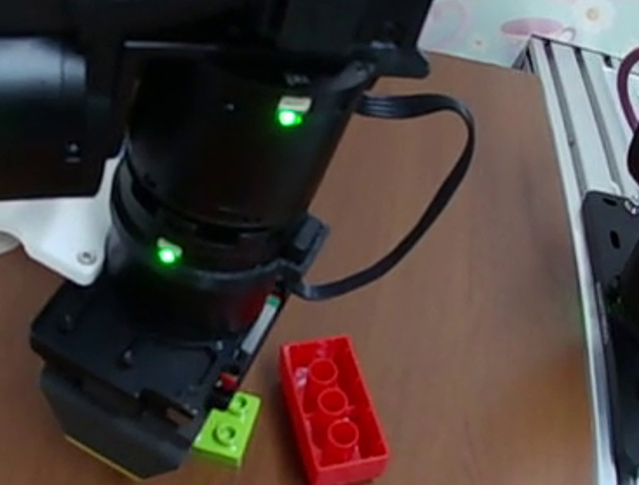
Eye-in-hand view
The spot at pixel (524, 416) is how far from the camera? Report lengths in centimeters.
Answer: Approx. 34 cm.
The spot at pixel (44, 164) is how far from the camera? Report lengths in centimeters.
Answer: Approx. 15 cm.
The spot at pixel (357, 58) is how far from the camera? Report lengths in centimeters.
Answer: Approx. 17 cm.
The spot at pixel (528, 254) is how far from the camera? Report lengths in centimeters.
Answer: Approx. 42 cm.
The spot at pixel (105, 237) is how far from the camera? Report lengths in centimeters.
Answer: Approx. 23 cm.
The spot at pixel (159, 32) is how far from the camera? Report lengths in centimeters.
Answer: Approx. 15 cm.
